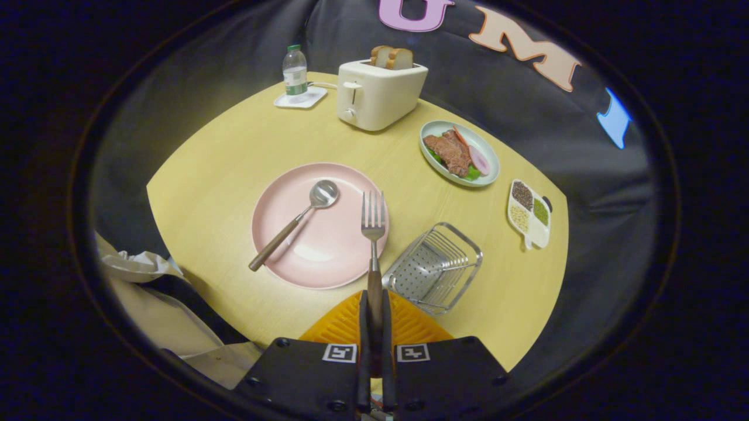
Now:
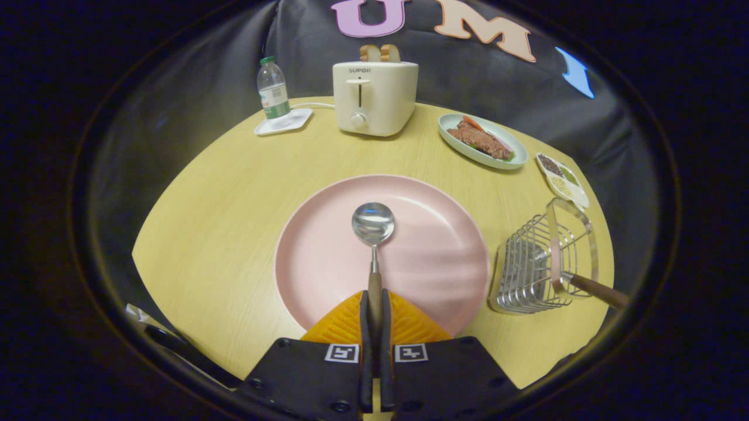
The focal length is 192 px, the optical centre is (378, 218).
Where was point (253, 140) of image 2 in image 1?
[271, 109]
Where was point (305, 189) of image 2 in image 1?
[291, 164]
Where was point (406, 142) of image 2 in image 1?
[386, 138]
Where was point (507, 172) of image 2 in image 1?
[464, 187]
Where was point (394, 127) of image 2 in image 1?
[378, 125]
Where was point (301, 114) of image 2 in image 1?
[317, 92]
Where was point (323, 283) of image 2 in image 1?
[278, 229]
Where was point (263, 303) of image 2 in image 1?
[240, 235]
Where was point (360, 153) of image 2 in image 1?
[342, 142]
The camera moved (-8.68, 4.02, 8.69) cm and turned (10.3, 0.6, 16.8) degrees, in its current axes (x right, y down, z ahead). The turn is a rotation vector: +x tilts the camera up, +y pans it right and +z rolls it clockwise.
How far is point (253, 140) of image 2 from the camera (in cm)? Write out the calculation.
Same point in image 1: (271, 109)
Lens distortion: too large to triangulate
Depth by eye ≈ 35.3 cm
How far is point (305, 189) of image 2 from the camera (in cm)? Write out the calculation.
Same point in image 1: (291, 164)
Lens distortion: too large to triangulate
Depth by eye ≈ 25.5 cm
